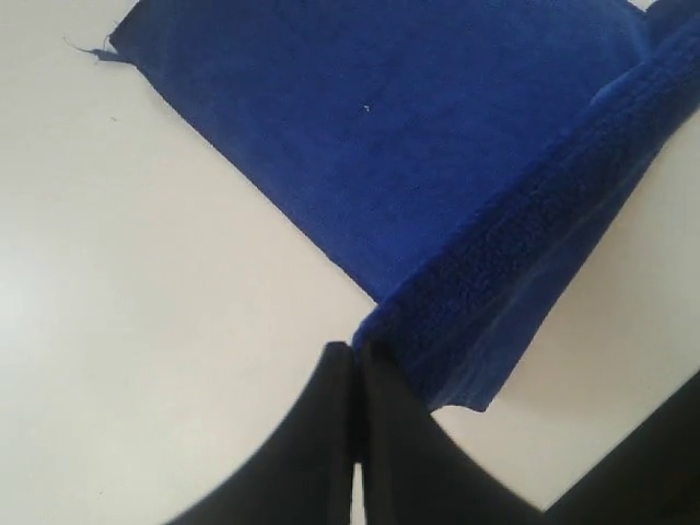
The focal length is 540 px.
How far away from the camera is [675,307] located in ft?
1.160

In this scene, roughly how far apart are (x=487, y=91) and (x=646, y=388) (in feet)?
0.743

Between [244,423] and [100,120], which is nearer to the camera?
[244,423]

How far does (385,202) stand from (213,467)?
0.211 meters

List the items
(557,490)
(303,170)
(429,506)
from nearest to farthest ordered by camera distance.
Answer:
1. (429,506)
2. (557,490)
3. (303,170)

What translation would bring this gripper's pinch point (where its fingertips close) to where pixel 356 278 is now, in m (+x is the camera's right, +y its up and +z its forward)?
(0.004, 0.004, 0.254)

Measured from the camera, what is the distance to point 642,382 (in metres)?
0.345

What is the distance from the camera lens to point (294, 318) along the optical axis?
372 millimetres

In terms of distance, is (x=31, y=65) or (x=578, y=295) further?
(x=31, y=65)

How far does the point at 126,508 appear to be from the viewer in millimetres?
355

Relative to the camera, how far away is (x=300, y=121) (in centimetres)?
40.2

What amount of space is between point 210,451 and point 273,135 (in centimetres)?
22.5

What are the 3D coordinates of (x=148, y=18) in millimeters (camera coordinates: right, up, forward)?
(-158, 174, 430)

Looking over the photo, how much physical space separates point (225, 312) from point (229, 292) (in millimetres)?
14

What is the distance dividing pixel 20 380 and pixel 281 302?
0.638 ft

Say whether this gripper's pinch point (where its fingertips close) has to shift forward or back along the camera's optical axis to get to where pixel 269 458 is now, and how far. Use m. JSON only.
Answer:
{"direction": "back", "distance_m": 0.046}

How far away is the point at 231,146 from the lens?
40.6cm

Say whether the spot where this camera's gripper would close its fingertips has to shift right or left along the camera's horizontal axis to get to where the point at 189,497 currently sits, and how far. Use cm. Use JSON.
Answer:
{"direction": "left", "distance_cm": 10.4}

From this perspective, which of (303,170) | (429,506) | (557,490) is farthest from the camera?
(303,170)

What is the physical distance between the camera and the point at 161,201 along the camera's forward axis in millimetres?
407

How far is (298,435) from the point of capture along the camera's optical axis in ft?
0.260

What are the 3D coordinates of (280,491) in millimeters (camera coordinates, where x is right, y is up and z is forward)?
(-8, -30, 65)

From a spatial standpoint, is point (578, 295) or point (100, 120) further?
point (100, 120)

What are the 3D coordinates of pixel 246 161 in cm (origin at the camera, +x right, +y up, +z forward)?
(-7.6, 5.7, 40.2)

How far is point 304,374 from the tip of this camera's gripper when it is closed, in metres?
0.252

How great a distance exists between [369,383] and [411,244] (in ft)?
0.931

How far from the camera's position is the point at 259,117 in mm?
406
